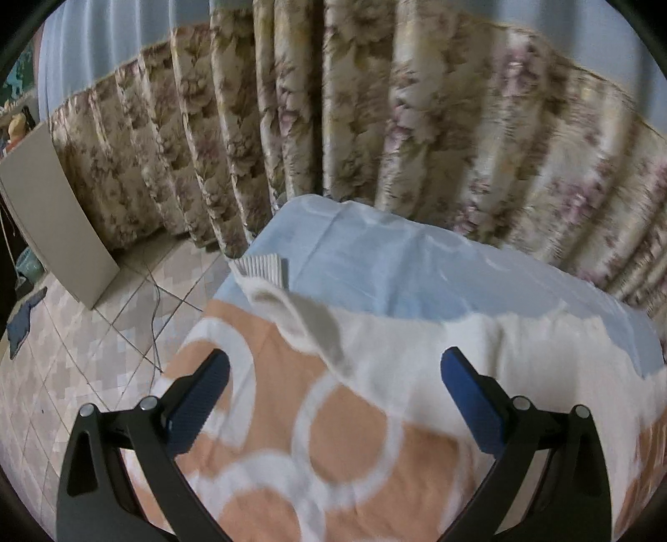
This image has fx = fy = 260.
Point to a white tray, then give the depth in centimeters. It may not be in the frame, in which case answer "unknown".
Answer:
unknown
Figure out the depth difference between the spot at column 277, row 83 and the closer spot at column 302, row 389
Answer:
Roughly 20.3 cm.
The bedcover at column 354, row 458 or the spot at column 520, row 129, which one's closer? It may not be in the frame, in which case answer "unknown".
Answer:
The bedcover at column 354, row 458 is nearer the lens.
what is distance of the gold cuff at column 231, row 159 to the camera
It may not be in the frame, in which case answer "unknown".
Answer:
unknown
